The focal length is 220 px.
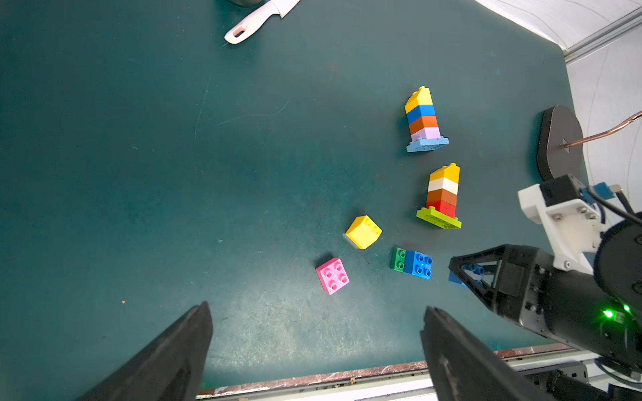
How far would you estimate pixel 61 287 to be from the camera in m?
0.220

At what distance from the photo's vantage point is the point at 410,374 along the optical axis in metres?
0.320

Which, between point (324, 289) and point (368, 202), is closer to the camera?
point (324, 289)

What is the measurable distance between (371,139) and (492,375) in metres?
0.330

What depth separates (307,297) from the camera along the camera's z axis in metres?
0.291

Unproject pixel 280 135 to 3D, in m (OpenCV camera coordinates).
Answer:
(-0.053, -0.079, 0.314)

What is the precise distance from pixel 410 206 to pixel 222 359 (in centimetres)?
32.2

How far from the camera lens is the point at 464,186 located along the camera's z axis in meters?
0.410

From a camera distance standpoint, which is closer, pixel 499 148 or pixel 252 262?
pixel 252 262

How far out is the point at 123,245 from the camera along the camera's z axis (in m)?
0.241

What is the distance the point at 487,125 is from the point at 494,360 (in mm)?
521

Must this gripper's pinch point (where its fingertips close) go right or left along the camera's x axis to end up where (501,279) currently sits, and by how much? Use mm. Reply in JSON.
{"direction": "right", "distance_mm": 185}

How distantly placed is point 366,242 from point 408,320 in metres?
0.134

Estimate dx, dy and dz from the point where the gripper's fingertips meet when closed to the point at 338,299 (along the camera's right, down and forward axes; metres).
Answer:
(0.028, 0.082, 0.209)

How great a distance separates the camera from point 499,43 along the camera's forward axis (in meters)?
0.517

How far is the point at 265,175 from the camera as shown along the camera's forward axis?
0.982ft

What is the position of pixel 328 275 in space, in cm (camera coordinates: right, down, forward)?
(1.3, 9.6, 28.6)

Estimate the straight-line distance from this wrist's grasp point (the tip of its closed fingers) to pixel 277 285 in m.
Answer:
0.201

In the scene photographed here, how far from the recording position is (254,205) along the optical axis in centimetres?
28.9

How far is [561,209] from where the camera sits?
21.8 centimetres

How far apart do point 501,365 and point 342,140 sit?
1.008 feet

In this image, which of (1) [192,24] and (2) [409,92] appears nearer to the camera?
(1) [192,24]

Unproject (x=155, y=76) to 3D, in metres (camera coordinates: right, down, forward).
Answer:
(-0.200, -0.137, 0.277)

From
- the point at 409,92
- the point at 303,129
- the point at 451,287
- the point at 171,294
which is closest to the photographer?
the point at 171,294

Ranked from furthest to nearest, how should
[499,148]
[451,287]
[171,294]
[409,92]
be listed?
[499,148], [409,92], [451,287], [171,294]

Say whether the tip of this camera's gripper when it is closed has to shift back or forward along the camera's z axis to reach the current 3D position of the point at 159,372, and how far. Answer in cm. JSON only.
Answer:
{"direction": "back", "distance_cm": 3.0}

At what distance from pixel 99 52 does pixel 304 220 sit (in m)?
0.307
